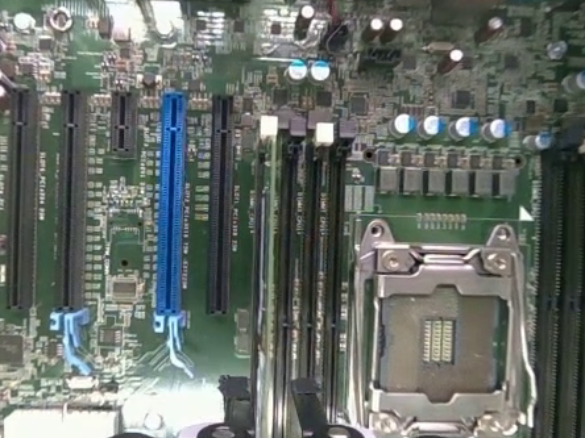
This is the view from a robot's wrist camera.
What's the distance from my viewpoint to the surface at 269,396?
Looks like 21.8 centimeters.
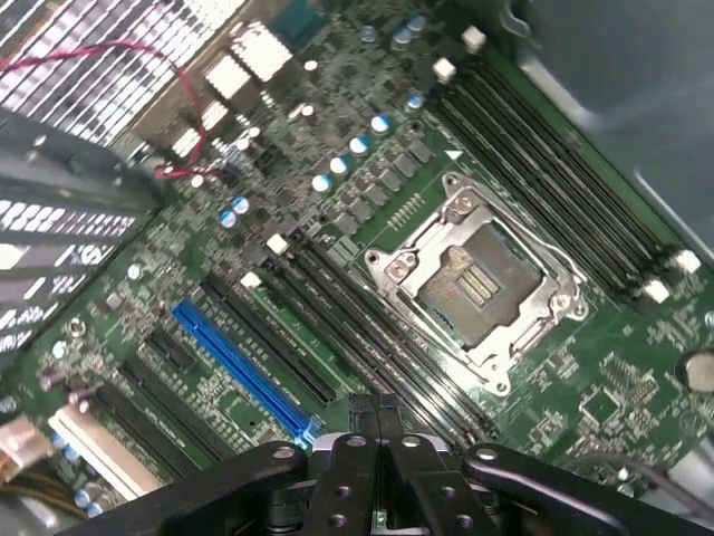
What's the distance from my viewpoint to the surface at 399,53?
Looks like 22.3 centimeters.
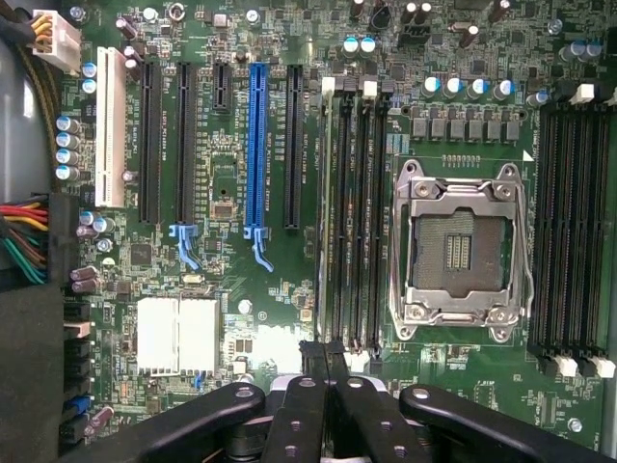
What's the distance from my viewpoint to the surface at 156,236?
Looks like 22.1 centimeters.
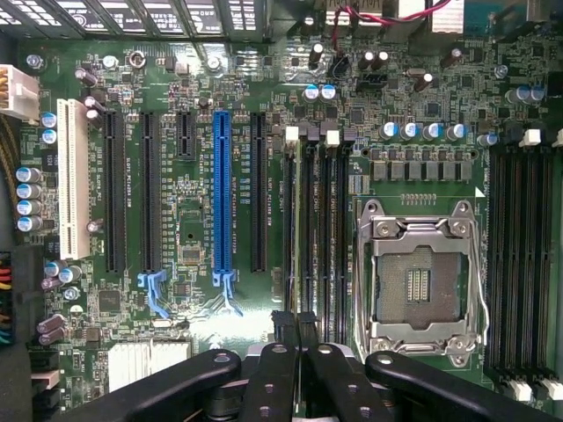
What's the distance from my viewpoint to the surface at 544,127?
Looks like 20.8 centimeters.
